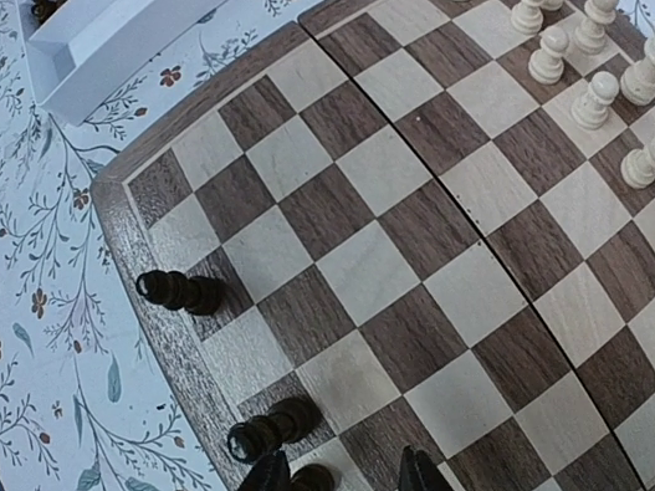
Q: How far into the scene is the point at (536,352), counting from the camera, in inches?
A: ~5.5 inches
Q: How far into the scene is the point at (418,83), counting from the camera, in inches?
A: ~6.8 inches
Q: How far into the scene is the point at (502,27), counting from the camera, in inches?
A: ~6.7 inches
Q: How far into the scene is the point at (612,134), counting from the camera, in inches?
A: ~5.9 inches
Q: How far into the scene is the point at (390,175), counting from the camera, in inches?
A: ~6.6 inches
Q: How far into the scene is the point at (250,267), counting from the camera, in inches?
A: ~6.8 inches
